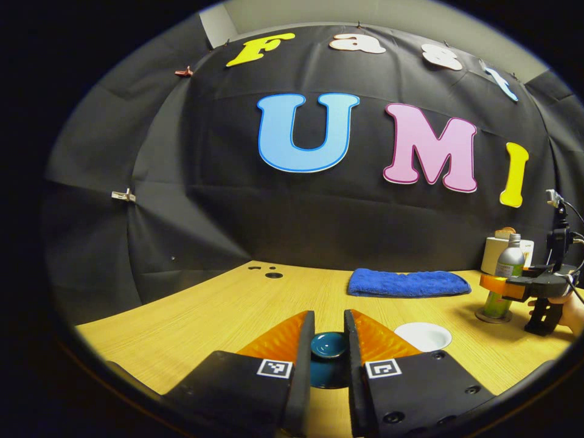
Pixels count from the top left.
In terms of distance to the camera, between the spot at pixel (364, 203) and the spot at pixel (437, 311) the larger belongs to the spot at pixel (364, 203).
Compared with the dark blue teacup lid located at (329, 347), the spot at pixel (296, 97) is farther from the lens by 45.5 cm.
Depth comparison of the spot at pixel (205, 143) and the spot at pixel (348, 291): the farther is the spot at pixel (205, 143).
